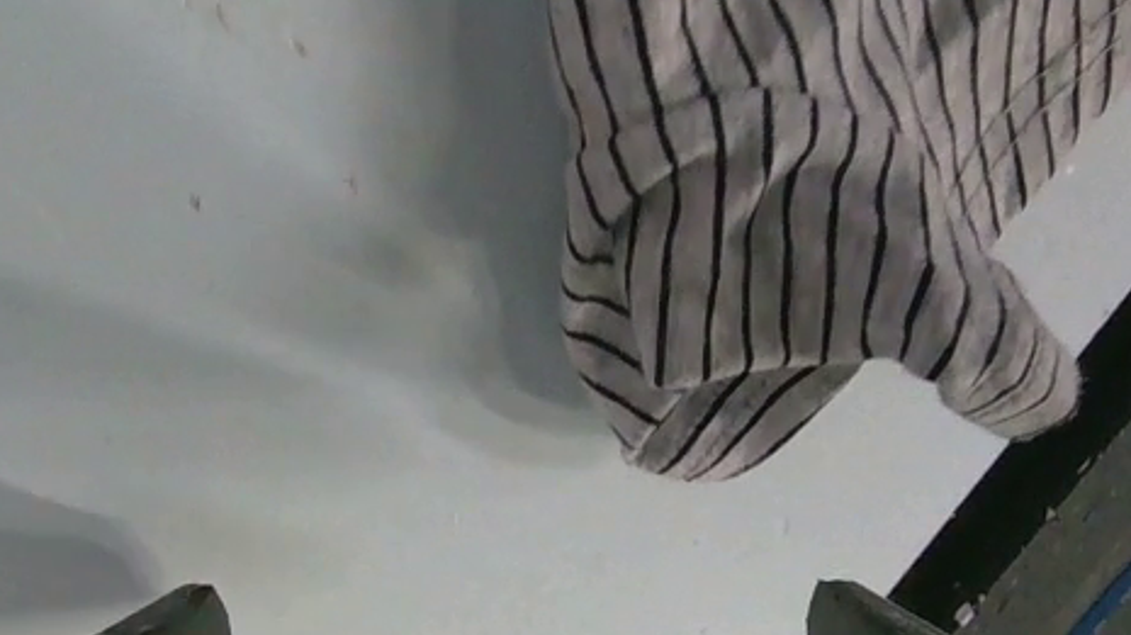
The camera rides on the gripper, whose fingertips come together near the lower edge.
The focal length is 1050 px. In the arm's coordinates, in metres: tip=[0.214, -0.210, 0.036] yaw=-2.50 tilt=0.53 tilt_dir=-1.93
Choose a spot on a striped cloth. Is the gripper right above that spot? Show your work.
Striped cloth: pixel (842, 54)
Going straight down, the gripper lands at: (437, 505)
Error right in the image ≈ 0.048 m
Error up in the image ≈ 0.070 m
Image right, in the arm's axes = (cos(yaw), sin(yaw)) = (cos(-2.50), sin(-2.50)) = (-0.801, -0.598)
Image up, in the arm's axes = (-sin(yaw), cos(yaw)) = (0.598, -0.801)
Move = error right × image right + error up × image up = 0.048 × (-0.801, -0.598) + 0.070 × (0.598, -0.801) = (0.003, -0.085) m
Goal = tip + move = (0.214, -0.210) + (0.003, -0.085) = (0.217, -0.295) m
Distance to move = √(0.003² + (-0.085)²) = 0.085 m
Lined up (within 0.02 m)? 0.085 ≥ 0.02, so no
